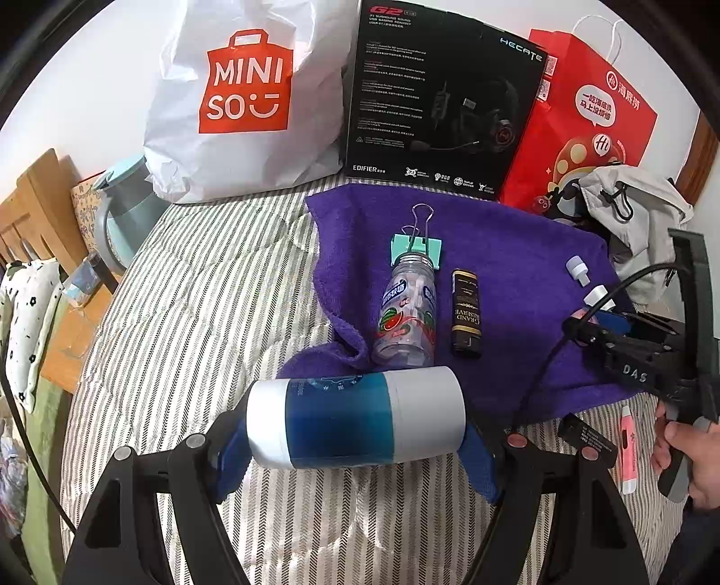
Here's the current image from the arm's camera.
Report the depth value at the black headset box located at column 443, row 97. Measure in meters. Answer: Around 0.220m.
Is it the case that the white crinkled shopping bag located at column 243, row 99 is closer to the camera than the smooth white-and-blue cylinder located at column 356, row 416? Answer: No.
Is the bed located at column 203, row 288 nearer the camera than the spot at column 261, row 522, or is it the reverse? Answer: The spot at column 261, row 522.
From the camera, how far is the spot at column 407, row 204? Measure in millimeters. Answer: Around 246mm.
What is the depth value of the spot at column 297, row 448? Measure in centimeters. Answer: Around 8.3cm.
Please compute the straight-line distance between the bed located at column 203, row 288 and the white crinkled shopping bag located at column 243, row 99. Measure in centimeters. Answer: Around 17.1cm.
